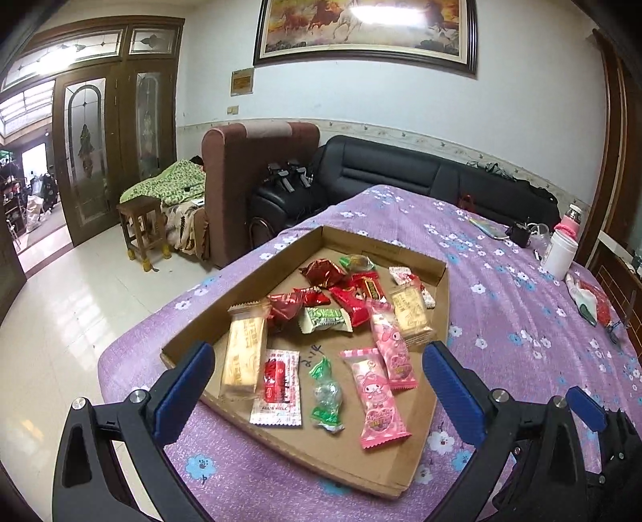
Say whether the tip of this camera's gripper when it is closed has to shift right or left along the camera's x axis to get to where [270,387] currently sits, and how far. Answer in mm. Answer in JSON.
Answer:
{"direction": "left", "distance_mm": 39}

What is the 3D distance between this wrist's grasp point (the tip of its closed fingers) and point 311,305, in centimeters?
14.1

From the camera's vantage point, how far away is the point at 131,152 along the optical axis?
2003 mm

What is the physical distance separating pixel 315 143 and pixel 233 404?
196.5 cm

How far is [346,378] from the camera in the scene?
0.667ft

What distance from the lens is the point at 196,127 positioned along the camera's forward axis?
232.9 centimetres

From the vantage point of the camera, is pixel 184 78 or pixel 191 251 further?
pixel 184 78

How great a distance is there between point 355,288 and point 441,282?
5.18 inches

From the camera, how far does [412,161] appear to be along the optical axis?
1415 millimetres

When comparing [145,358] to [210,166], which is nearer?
[145,358]

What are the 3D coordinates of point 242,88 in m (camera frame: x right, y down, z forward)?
(-0.756, -1.797, 1.873)

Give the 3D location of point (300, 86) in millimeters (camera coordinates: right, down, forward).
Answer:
(-158, -1562, 1669)

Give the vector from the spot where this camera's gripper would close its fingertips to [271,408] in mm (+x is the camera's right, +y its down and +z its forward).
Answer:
(-36, 71, 36)

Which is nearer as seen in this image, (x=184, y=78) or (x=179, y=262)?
(x=179, y=262)

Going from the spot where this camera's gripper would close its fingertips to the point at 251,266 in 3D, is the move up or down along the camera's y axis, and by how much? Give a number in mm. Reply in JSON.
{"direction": "up", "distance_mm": 39}

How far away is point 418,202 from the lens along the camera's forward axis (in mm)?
690

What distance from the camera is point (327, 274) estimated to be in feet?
0.979

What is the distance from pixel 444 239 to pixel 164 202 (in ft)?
5.858

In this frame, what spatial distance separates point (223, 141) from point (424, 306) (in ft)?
4.002

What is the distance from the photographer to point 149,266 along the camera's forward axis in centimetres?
152.0

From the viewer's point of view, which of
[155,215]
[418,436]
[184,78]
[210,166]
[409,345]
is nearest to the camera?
[418,436]

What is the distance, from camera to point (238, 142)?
1128 millimetres

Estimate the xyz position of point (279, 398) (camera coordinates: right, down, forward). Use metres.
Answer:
(-0.031, 0.100, 0.172)

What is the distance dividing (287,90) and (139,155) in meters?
1.912

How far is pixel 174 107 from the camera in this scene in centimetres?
222.7

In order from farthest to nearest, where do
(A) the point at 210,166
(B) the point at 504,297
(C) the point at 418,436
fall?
(A) the point at 210,166 → (B) the point at 504,297 → (C) the point at 418,436

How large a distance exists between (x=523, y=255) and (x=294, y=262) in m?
0.575
